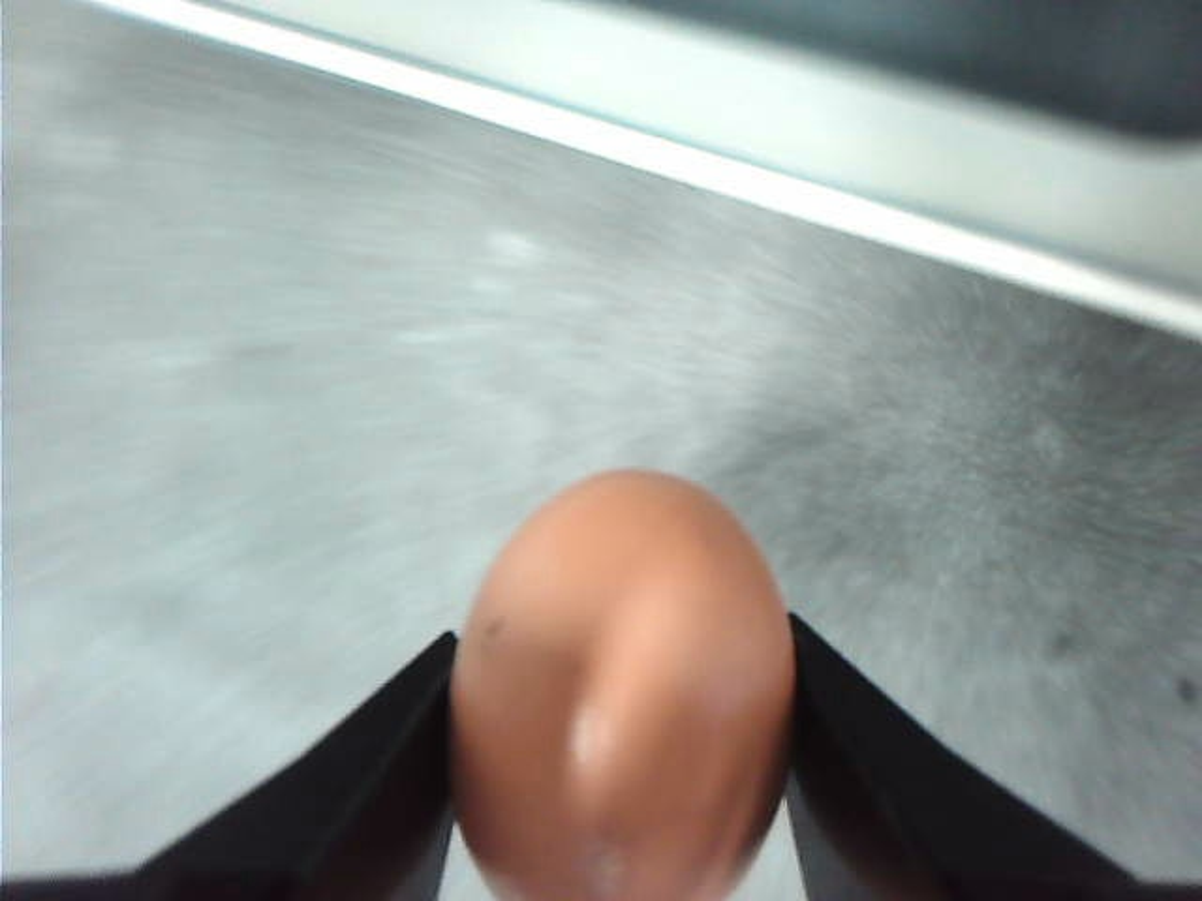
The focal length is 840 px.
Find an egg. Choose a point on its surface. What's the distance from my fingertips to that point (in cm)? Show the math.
Where the fingertips would meet: at (622, 650), depth ≈ 12.3 cm
Egg: at (624, 674), depth ≈ 8.7 cm
Forward = object depth − fingertip depth = 8.7 − 12.3 = -3.6 cm
Right of the fingertips ≈ 0.0 cm
Down from the fingertips ≈ -0.6 cm
Straight-line distance = √(forward² + right² + down²) = √((-3.6)² + 0.0² + (-0.6)²) = 3.6 cm
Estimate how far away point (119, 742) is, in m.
0.204
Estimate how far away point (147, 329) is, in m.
0.217
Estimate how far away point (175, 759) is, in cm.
20.1
